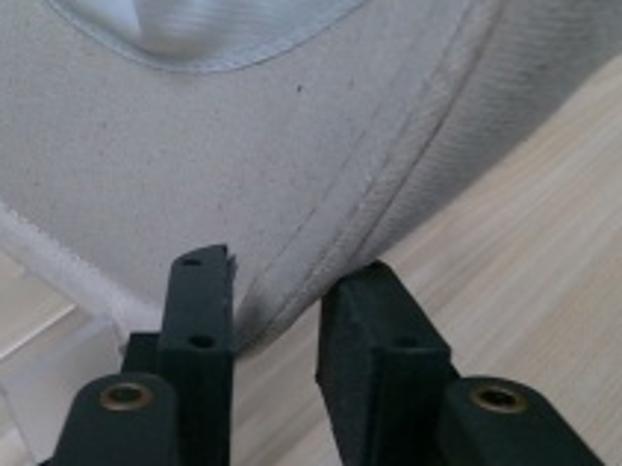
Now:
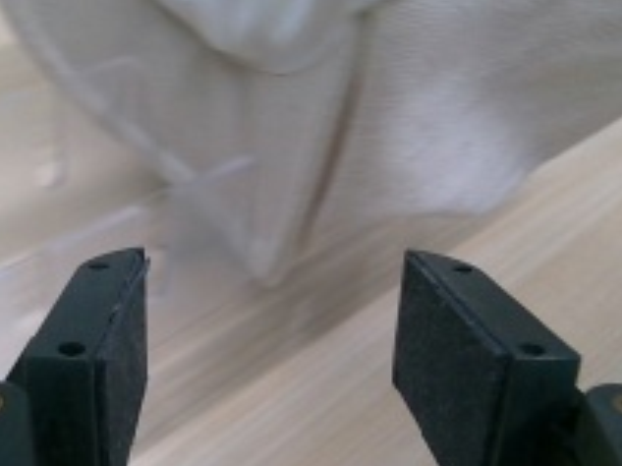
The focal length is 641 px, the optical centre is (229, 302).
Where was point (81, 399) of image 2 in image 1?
on the gripper
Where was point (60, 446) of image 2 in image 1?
on the gripper
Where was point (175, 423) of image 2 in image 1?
out of view
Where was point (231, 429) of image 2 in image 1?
out of view
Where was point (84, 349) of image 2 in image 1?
on the gripper
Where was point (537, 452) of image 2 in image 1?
on the gripper
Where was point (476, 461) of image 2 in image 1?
on the gripper
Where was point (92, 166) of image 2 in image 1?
out of view
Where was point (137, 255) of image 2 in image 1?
on the gripper
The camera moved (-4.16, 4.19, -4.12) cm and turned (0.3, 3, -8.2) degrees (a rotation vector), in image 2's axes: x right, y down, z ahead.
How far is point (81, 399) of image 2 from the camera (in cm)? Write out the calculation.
Match in image 1: it moves with the camera, so can't triangulate
Depth ≈ 8.0 cm
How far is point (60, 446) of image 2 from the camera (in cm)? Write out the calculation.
Match in image 1: it moves with the camera, so can't triangulate
Depth ≈ 8.2 cm
